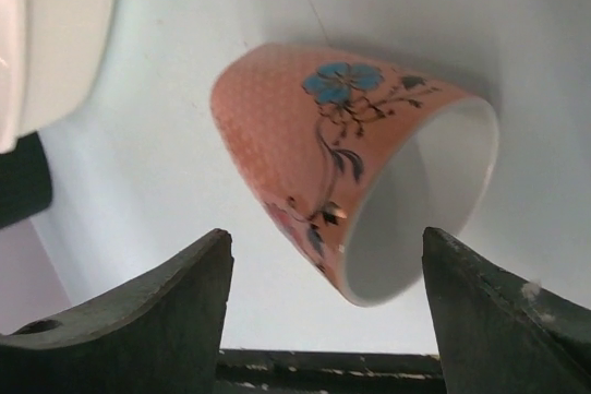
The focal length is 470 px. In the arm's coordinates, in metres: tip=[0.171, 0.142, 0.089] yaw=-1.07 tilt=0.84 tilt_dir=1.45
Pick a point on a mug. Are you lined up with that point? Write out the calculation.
Mug: at (361, 141)
Going straight down, the gripper lands at: (327, 240)
Error right in the picture ≈ 0.008 m
Error up in the picture ≈ 0.034 m
Picture right, in the arm's axes = (cos(yaw), sin(yaw)) = (cos(-1.07), sin(-1.07)) = (0.480, -0.877)
Picture up, in the arm's axes = (-sin(yaw), cos(yaw)) = (0.877, 0.480)
Move = error right × picture right + error up × picture up = 0.008 × (0.480, -0.877) + 0.034 × (0.877, 0.480) = (0.034, 0.009) m
New position = tip + move = (0.171, 0.142) + (0.034, 0.009) = (0.205, 0.151) m
Length of the move = √(0.034² + 0.009²) = 0.035 m
Lined up (within 0.02 m)? 0.035 ≥ 0.02, so no
